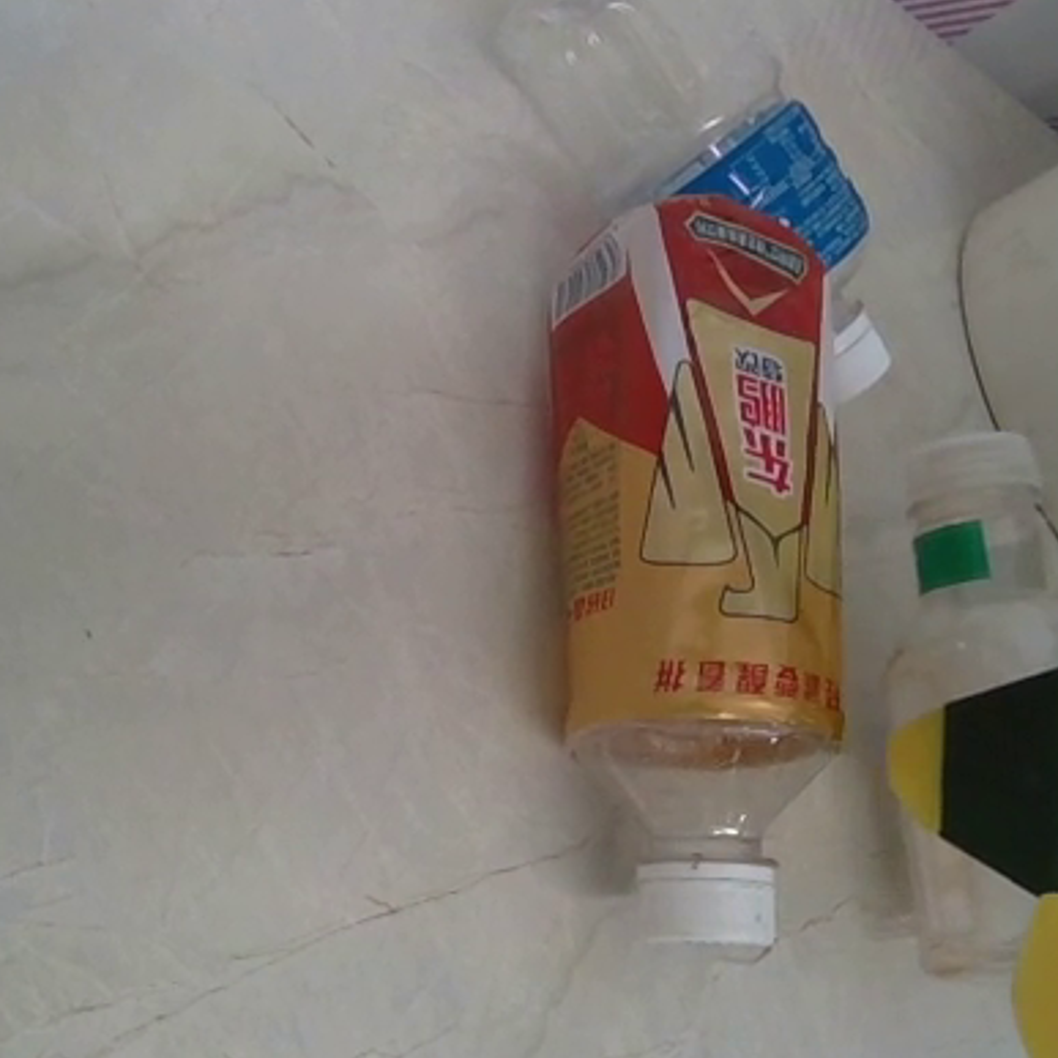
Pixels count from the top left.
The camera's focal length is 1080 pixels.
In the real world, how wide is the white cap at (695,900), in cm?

Approx. 1.7 cm.

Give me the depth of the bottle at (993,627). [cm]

Approx. 29.8 cm.

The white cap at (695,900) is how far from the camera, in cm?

Approx. 22.9 cm.

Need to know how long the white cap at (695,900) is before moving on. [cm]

Approx. 2.9 cm.

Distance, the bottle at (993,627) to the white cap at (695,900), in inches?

Approx. 5.2 in.

